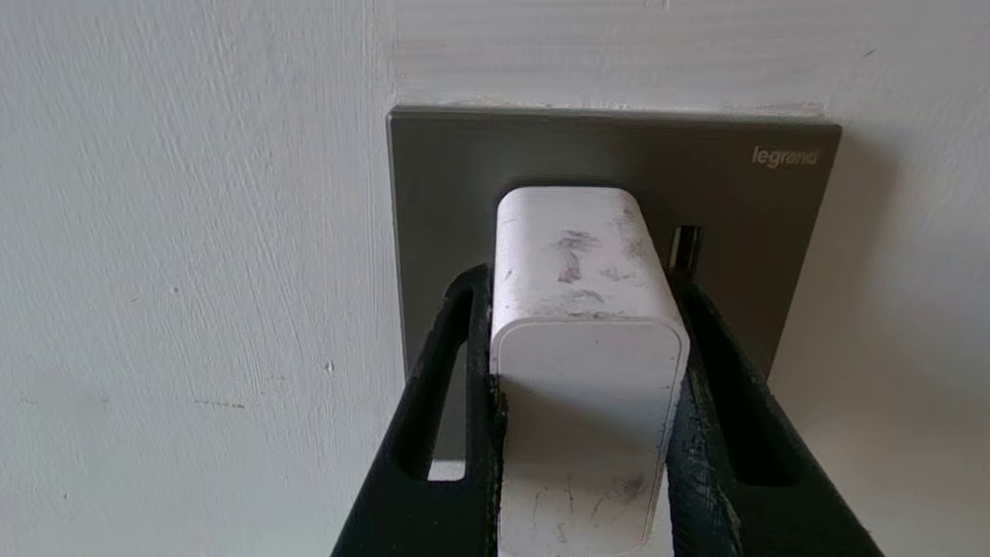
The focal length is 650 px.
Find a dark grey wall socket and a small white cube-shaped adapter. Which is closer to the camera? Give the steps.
Dark grey wall socket: pixel (726, 175), depth ≈ 12.8 cm
Small white cube-shaped adapter: pixel (589, 338), depth ≈ 9.5 cm
Compare the depths: 9.5 < 12.8
Closer to the camera: small white cube-shaped adapter
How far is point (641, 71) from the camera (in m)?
0.128
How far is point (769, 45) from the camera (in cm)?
12.7
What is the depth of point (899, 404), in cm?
17.3
